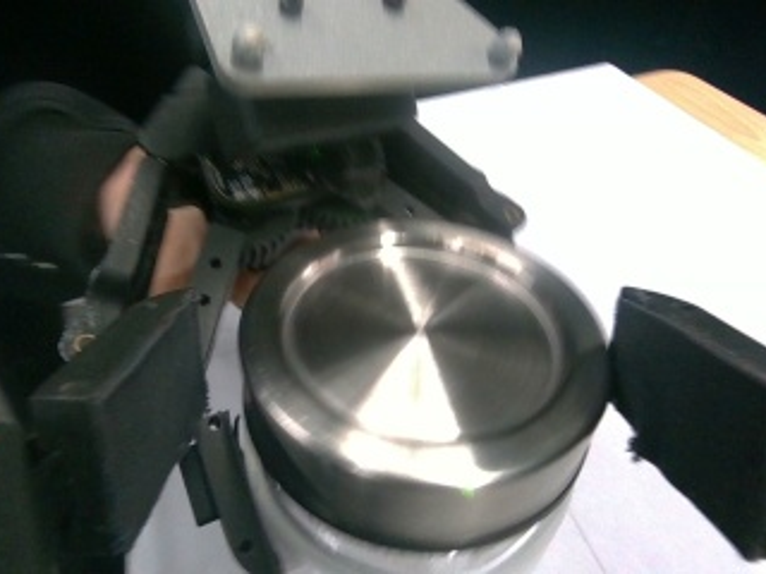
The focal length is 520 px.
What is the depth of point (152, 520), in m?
0.25
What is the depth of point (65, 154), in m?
0.21
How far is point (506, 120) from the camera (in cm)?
47.3
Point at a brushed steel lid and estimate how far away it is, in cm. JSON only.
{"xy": [424, 345], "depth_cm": 8.3}
